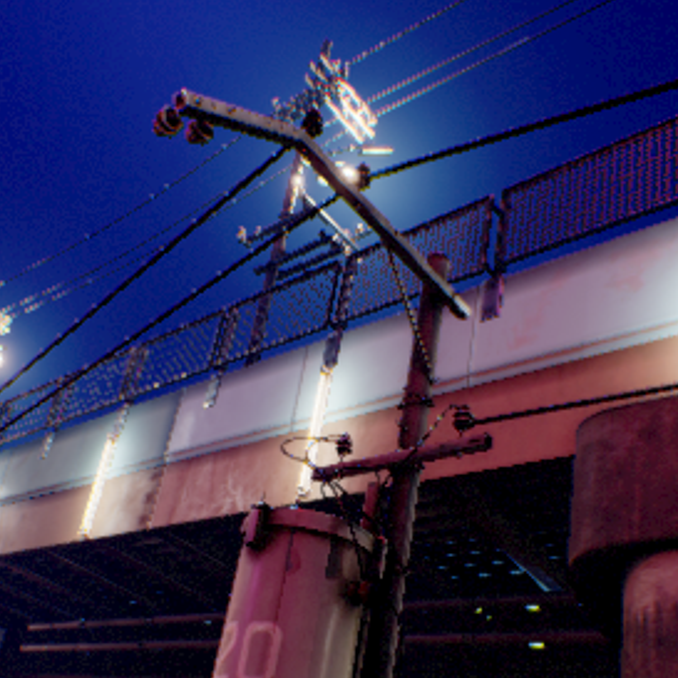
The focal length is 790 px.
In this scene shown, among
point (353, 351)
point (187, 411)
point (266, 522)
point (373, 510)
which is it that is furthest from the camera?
point (187, 411)

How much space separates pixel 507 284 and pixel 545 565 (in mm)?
3759

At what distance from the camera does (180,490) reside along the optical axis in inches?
471

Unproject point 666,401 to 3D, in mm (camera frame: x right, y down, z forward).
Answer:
(2692, 557, 6601)

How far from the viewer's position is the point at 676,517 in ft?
19.6

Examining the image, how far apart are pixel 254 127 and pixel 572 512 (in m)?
4.05

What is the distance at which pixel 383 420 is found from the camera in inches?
389

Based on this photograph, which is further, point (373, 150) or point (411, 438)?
point (373, 150)

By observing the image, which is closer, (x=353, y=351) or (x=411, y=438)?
(x=411, y=438)

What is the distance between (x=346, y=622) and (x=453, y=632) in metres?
7.48

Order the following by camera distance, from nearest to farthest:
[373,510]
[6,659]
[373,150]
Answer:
1. [373,510]
2. [373,150]
3. [6,659]

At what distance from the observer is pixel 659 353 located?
25.9ft

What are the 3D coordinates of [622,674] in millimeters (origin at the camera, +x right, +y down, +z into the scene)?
(2179, 2575, 5730)

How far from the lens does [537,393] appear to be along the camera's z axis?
859 cm

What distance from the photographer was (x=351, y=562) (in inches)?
177

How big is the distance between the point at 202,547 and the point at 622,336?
7.50 meters

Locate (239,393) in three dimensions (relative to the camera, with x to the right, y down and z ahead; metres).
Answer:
(-1.52, 0.92, 12.23)

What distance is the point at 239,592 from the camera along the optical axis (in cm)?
443

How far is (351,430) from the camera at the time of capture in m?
10.2

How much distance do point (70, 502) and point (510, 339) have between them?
880 centimetres

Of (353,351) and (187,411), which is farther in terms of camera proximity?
(187,411)

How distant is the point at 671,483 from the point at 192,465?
7732mm

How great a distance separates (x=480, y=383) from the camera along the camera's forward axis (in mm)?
9180
